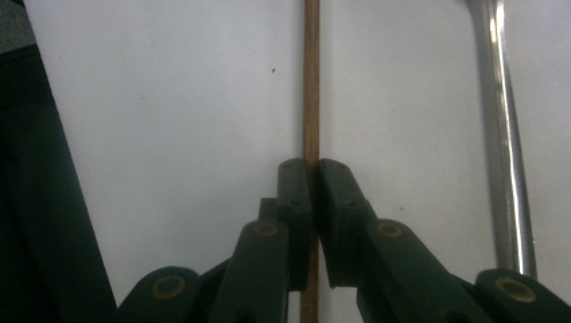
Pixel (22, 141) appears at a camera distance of 177 mm.
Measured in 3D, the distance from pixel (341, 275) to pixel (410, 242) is 19 mm.
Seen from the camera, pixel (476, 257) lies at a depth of 111 mm.
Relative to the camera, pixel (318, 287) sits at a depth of 96 mm.
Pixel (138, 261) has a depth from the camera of 115 mm.
